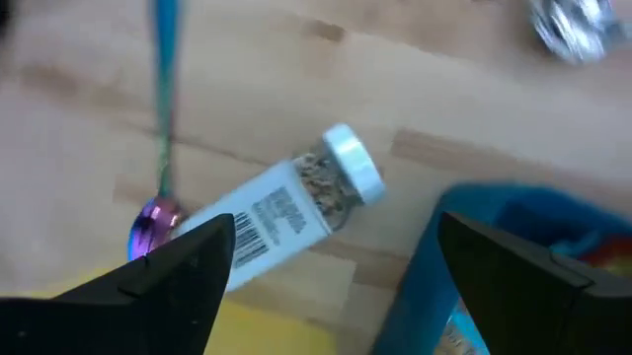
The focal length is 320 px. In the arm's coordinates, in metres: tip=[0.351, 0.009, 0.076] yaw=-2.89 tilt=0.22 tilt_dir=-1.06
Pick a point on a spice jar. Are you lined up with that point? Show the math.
Spice jar: at (294, 203)
Going straight down, the gripper lands at: (342, 201)
Offset right in the image ~ -0.022 m
Offset up in the image ~ -0.001 m
Image right, in the arm's axes = (cos(yaw), sin(yaw)) = (cos(-2.89), sin(-2.89)) = (-0.969, -0.249)
Image up, in the arm's axes = (-sin(yaw), cos(yaw)) = (0.249, -0.969)
Move = offset right * image right + offset up * image up = -0.022 * (-0.969, -0.249) + (-0.001) * (0.249, -0.969) = (0.021, 0.006) m
Goal = tip + move = (0.351, 0.009) + (0.021, 0.006) = (0.372, 0.015) m
Distance to move = sqrt(0.021**2 + 0.006**2) = 0.022 m
Lined up (within 0.02 m)? 0.022 >= 0.02, so no
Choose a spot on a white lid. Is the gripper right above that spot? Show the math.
White lid: at (348, 149)
Going straight down, the gripper lands at: (342, 201)
Offset right in the image ~ 0.002 m
Offset up in the image ~ 0.025 m
Image right, in the arm's axes = (cos(yaw), sin(yaw)) = (cos(-2.89), sin(-2.89)) = (-0.969, -0.249)
Image up, in the arm's axes = (-sin(yaw), cos(yaw)) = (0.249, -0.969)
Move = offset right * image right + offset up * image up = 0.002 * (-0.969, -0.249) + 0.025 * (0.249, -0.969) = (0.004, -0.025) m
Goal = tip + move = (0.351, 0.009) + (0.004, -0.025) = (0.355, -0.016) m
Distance to move = sqrt(0.004**2 + (-0.025)**2) = 0.025 m
Lined up (within 0.02 m)? 0.025 >= 0.02, so no
